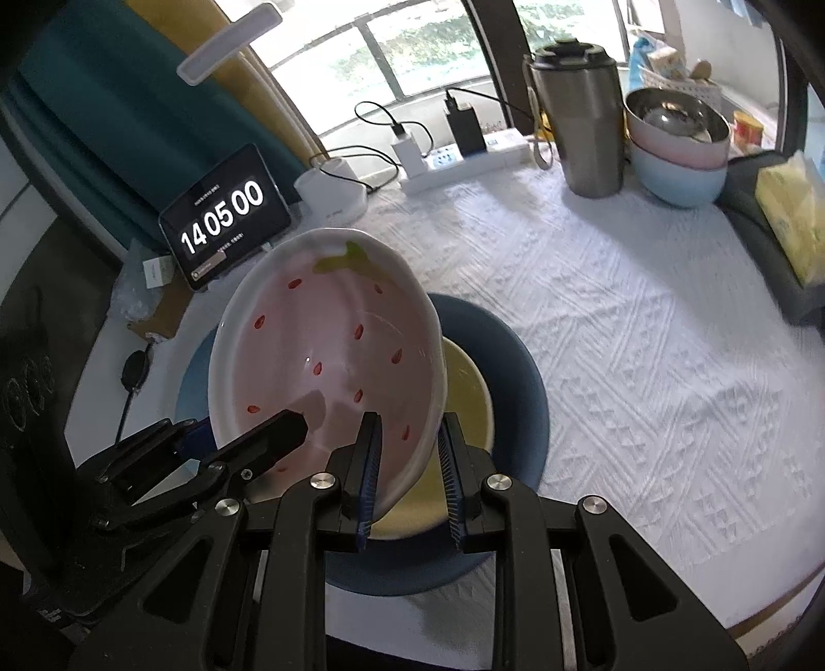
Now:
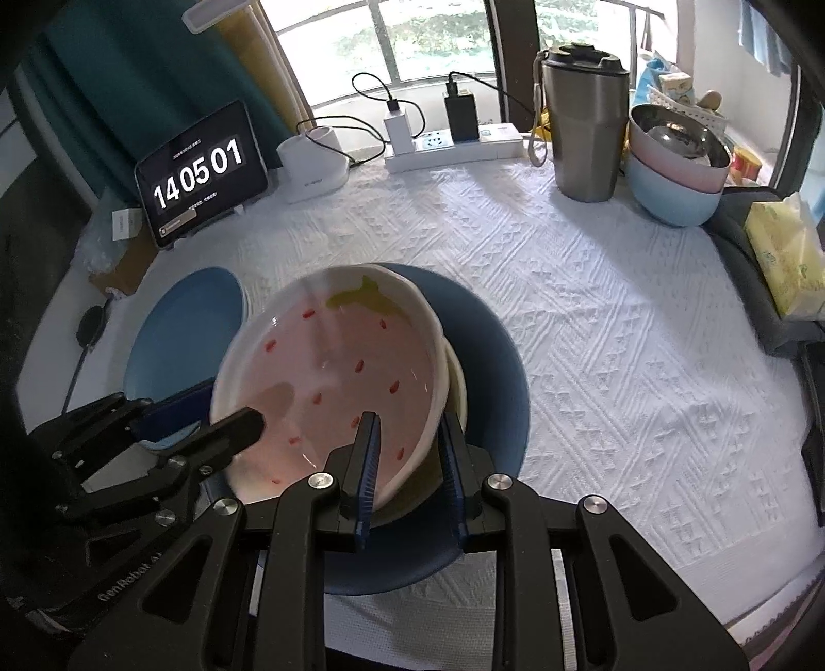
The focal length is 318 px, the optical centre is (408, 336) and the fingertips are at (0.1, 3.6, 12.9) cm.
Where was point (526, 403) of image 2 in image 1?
[544, 413]
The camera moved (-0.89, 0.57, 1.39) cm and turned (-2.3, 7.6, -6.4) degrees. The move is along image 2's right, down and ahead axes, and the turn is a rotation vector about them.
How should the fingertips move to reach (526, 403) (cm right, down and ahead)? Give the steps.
Match in image 1: (544, 413)
Lens distortion: too large to triangulate
Depth ~ 11.7 cm
Right of the camera ~ 4.6 cm
Down from the camera ~ 2.6 cm
From the fingertips = (right, down, depth) - fingertips = (4.6, 2.6, 11.7) - (0.1, 3.6, 12.9) = (4.5, -1.0, -1.2) cm
Would closing now pinch that exact spot? maybe
